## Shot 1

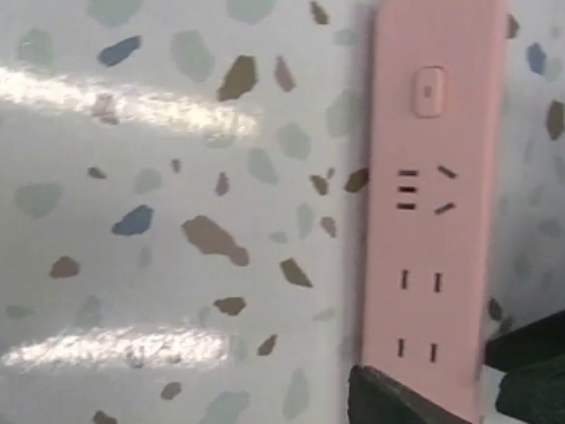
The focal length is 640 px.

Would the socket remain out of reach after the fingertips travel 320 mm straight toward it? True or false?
False

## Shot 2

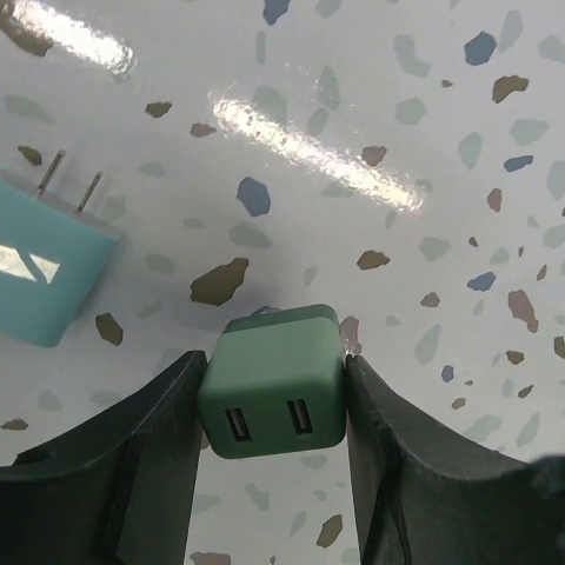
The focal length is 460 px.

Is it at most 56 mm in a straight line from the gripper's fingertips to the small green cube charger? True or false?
True

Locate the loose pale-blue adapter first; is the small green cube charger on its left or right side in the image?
Right

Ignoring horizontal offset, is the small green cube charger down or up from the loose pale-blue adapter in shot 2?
Down

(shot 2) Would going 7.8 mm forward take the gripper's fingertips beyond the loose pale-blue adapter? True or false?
False

